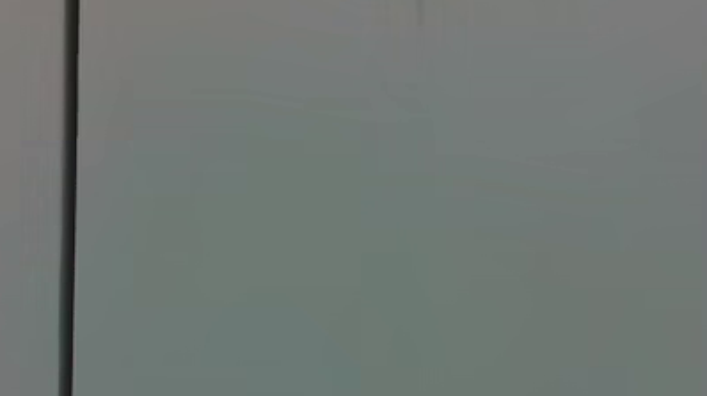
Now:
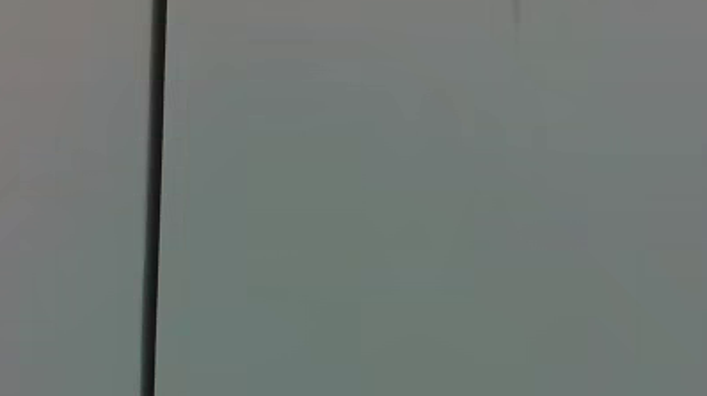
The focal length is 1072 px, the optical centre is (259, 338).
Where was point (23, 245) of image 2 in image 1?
out of view
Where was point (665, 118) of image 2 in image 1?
[564, 108]
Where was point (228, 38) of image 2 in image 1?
[141, 30]
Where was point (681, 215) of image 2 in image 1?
[581, 202]
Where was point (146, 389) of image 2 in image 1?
[65, 379]
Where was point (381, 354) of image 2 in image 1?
[295, 340]
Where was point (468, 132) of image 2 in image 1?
[376, 122]
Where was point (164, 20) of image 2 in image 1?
[78, 13]
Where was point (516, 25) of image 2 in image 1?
[421, 18]
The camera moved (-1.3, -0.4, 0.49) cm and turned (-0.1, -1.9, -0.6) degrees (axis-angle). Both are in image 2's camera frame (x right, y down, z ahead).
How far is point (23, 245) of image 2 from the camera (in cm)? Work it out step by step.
Same point in image 1: out of view, so can't triangulate
Depth by eye ≈ 29.7 cm
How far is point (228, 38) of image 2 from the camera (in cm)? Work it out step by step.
Same point in image 1: (141, 30)
Lens distortion: small
Corrected for the turn = (141, 30) rotated by (0.1, 1.9, 0.6) degrees = (180, 28)
Parallax in x = 180 - 228 = -48 px
Pixels from centre = 180 - 259 = -79 px
Depth = (focal length × move right - pixels from centre × move ahead) / parallax = (1072 × (-1.3) - (-79) × 0.49) / (-48) = (-1393.6 - (-38.71)) / (-48) = -1354.89 / (-48) = 28.2 cm
